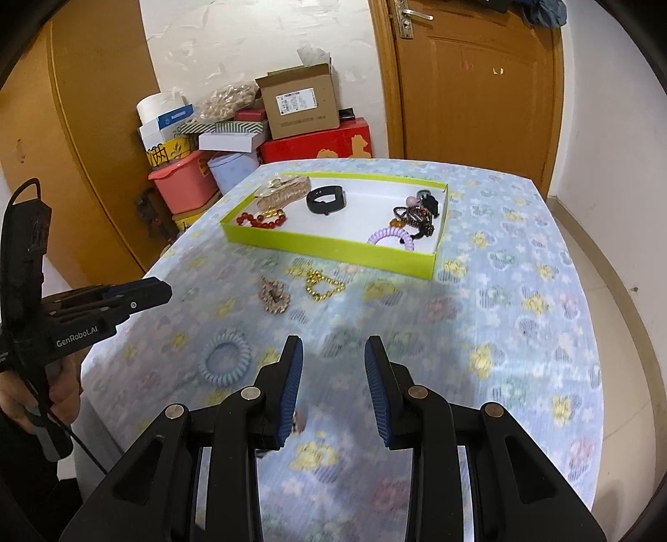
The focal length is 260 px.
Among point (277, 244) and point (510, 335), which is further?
point (277, 244)

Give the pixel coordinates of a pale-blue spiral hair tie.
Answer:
(225, 361)

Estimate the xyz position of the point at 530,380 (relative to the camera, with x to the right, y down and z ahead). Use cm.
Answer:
(15.8, 8.0, 14.8)

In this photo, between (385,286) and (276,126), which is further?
(276,126)

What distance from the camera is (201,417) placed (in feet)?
0.223

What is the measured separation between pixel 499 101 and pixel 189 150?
1.262m

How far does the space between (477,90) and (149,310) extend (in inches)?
48.25

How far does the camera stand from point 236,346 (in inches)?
8.67

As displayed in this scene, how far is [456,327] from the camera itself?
0.198 metres

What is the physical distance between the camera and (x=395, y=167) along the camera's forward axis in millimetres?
426

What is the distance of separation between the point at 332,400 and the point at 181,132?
99.5 centimetres

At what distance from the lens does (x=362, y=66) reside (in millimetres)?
720

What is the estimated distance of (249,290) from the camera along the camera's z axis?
0.268 m

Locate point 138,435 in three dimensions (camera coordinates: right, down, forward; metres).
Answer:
(-0.185, 0.148, 0.156)

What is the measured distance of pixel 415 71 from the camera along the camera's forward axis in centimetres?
68.3

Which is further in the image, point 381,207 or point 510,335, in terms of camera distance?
point 381,207

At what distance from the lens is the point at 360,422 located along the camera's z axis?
0.526 ft

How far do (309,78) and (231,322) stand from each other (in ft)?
2.672
